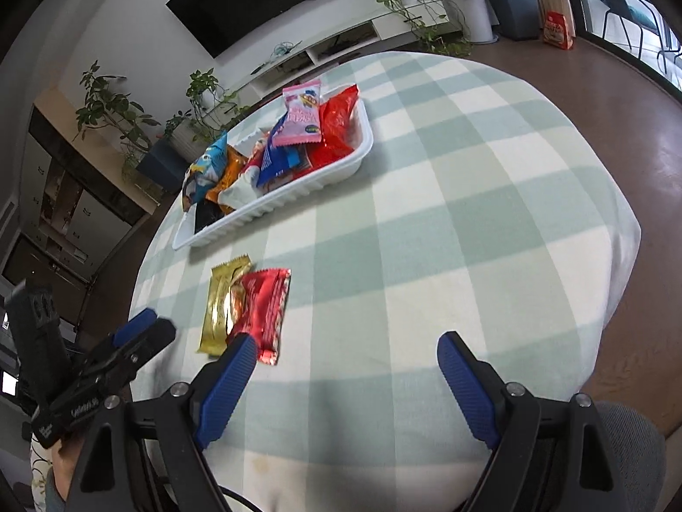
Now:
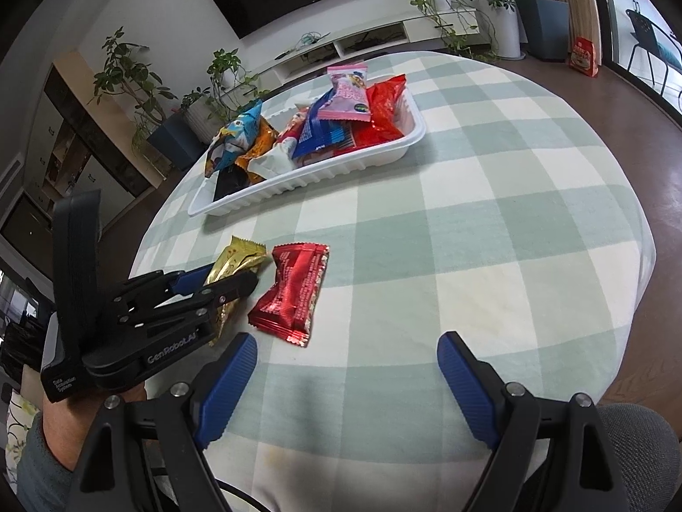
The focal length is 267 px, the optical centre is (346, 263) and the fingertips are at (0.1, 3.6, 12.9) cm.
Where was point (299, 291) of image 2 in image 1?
[265, 315]
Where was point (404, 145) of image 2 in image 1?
[354, 161]
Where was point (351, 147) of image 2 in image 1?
[307, 168]
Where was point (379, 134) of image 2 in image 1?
[331, 152]
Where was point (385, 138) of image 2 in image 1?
[338, 155]
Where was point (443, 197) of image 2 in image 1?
[394, 208]
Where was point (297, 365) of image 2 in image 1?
[270, 381]
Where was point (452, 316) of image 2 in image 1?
[401, 330]
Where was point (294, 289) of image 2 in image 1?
[260, 314]
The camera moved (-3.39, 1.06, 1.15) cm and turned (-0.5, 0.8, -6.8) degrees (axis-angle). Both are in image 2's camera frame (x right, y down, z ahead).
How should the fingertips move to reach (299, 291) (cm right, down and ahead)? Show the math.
In image 1: (265, 315)
Lens distortion: too large to triangulate
Estimated depth ≈ 17.2 cm
Right of the camera = (x - centre x) × depth / focal length = (299 - 346) × 17.2 / 267 = -3.0 cm
Down from the camera = (y - centre y) × depth / focal length = (291 - 263) × 17.2 / 267 = 1.8 cm
From the fingertips = (right, down, depth) - fingertips = (-3.0, 1.8, 17.2) - (0.1, 3.6, 12.9) = (-3.1, -1.8, 4.3) cm
Between the fingers? no
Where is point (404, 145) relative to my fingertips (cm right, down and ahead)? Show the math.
In image 1: (354, 161)
Lens distortion: too large to triangulate
Estimated depth ≈ 19.2 cm
Right of the camera ≈ 4.6 cm
Down from the camera ≈ -9.3 cm
From the fingertips = (right, down, depth) - fingertips = (4.6, -9.3, 19.2) - (0.1, 3.6, 12.9) = (4.5, -12.9, 6.3) cm
Between the fingers? no
